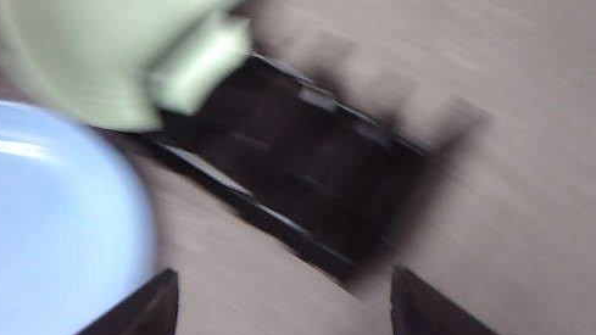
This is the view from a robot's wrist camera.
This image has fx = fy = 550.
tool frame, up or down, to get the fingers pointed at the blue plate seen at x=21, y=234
down
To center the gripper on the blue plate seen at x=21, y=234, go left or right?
left
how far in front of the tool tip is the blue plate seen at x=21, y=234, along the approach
approximately 17.4 centimeters
